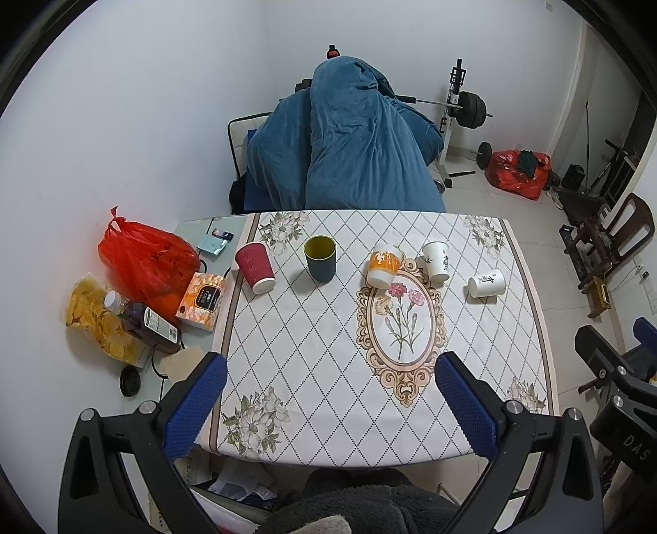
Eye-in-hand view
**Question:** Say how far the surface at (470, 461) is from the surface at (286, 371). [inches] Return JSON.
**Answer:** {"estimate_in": 43}

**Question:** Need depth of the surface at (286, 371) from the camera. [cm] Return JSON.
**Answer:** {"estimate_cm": 51}

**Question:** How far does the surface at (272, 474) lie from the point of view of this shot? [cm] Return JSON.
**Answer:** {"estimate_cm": 88}

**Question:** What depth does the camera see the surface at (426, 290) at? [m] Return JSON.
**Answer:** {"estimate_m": 0.60}

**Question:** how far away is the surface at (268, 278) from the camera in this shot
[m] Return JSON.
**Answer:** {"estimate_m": 0.58}

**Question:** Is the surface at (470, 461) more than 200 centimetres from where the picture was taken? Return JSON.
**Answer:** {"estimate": false}

